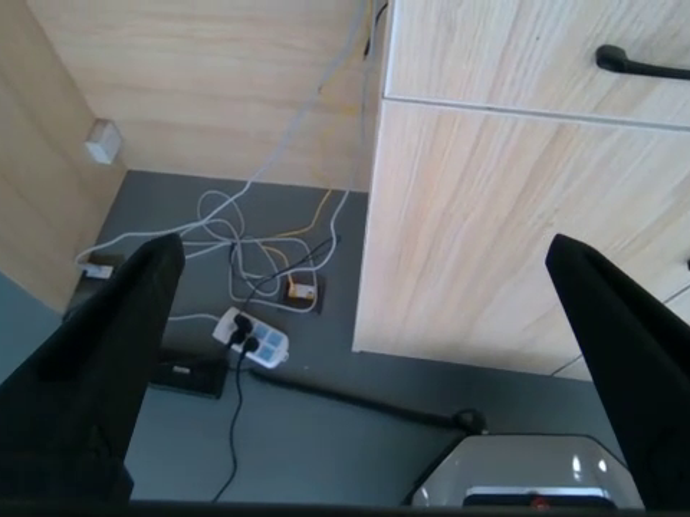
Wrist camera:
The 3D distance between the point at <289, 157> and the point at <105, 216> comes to 492 mm.
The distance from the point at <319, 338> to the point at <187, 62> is 647 mm.
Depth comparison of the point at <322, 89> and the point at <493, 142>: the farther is the point at <322, 89>.
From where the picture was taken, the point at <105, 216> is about 1194 mm away.
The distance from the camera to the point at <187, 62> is 961 mm.
